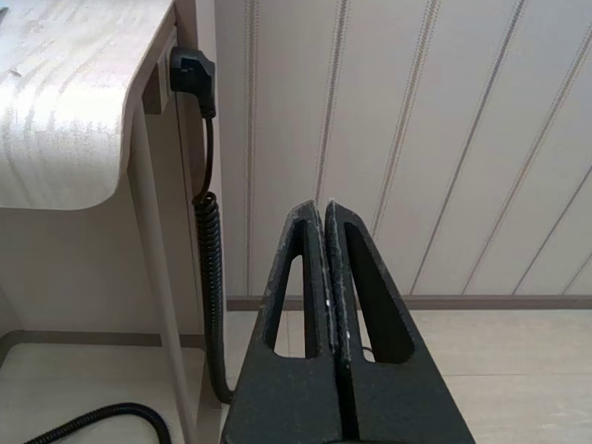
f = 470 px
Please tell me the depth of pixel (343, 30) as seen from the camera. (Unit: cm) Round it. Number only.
64
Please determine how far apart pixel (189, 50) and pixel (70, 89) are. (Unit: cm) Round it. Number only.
14
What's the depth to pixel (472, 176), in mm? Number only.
828
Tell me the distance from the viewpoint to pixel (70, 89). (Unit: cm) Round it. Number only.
28
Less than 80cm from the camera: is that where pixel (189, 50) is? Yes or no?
yes
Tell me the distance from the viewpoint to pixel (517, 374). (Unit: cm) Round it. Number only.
94
